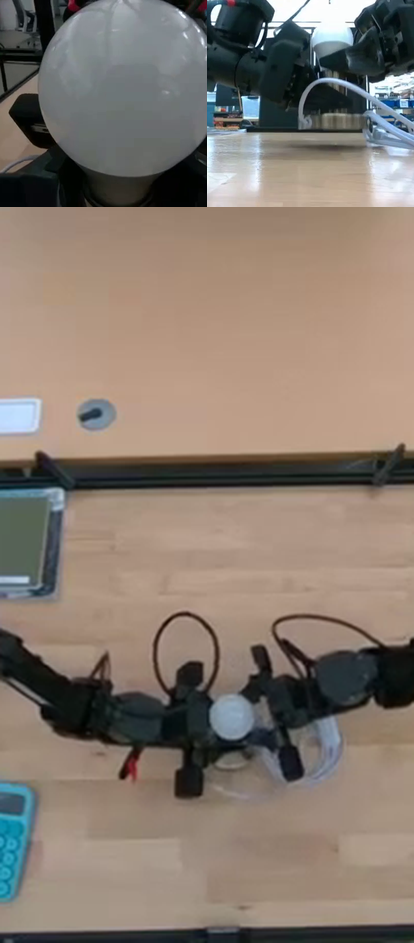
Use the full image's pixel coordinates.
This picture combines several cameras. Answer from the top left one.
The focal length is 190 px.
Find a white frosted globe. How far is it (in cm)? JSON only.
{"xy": [129, 86], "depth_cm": 5.0}
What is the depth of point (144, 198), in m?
0.084
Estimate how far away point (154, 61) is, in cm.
5.0
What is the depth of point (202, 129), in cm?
5.5
